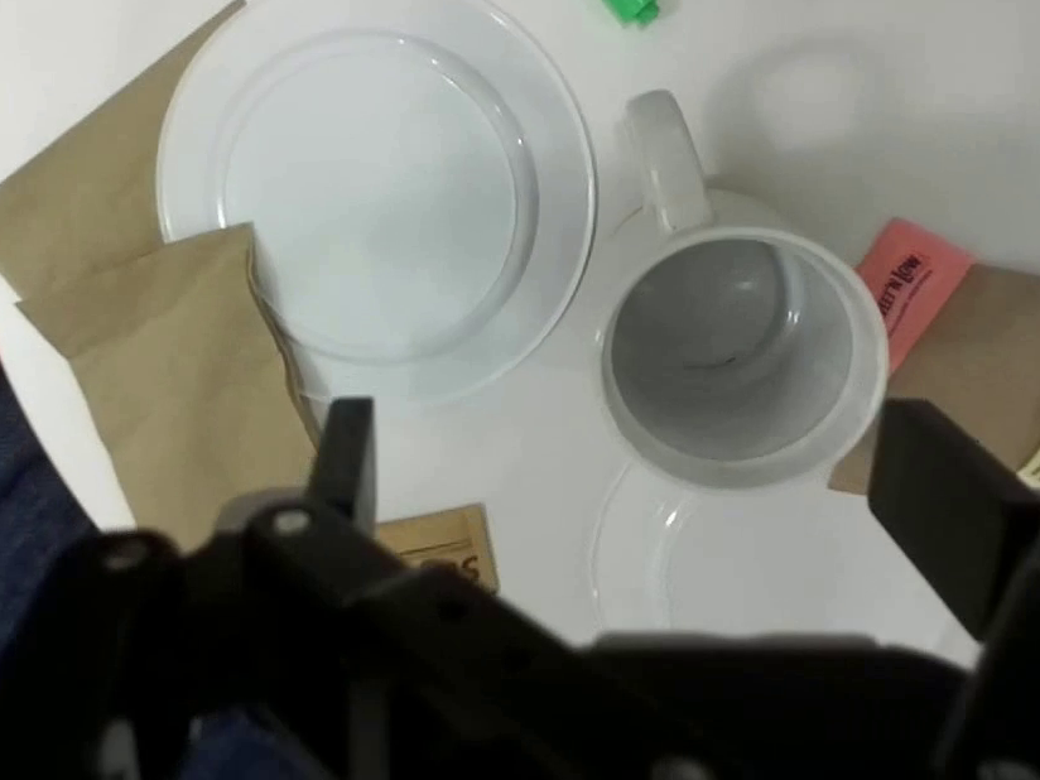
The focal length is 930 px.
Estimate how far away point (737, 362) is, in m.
0.38
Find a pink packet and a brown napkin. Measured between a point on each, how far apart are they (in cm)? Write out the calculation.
Pink packet: at (914, 266), depth: about 37.6 cm
Brown napkin: at (1031, 333), depth: about 37.8 cm
Difference in the image plane: about 5.6 cm
Depth difference = 37.8 - 37.6 = 0.2 cm
Total distance = sqrt(difference in the image plane^2 + depth difference^2) = sqrt(5.6^2 + 0.2^2) = 5.6 cm
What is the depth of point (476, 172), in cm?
38.1
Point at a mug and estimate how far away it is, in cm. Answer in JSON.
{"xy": [740, 340], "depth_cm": 38.2}
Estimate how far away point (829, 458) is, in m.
0.29
